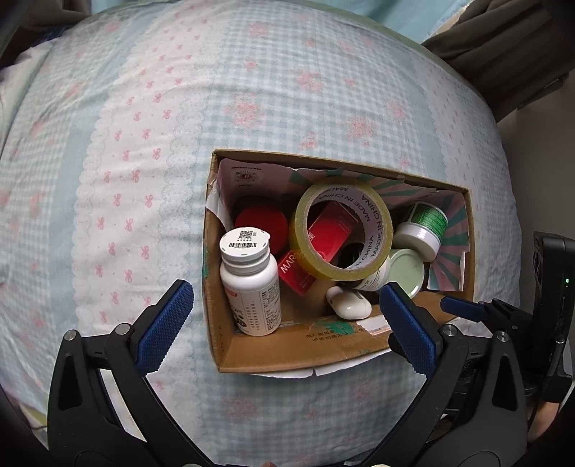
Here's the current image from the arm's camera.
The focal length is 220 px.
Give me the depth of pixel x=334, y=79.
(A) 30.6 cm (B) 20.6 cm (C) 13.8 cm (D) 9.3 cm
A
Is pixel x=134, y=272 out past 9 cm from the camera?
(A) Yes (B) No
A
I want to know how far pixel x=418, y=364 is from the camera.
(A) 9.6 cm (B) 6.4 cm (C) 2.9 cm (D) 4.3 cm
B
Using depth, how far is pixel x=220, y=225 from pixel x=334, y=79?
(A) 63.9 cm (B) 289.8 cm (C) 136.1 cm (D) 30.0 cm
D
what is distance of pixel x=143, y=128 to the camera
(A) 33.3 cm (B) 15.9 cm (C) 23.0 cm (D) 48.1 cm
C
